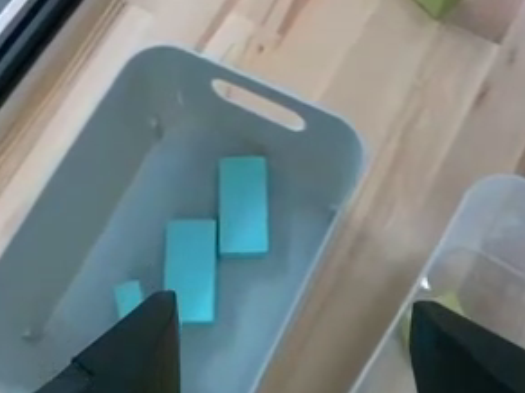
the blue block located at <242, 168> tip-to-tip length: 6.1 cm
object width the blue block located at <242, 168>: 2.9 cm
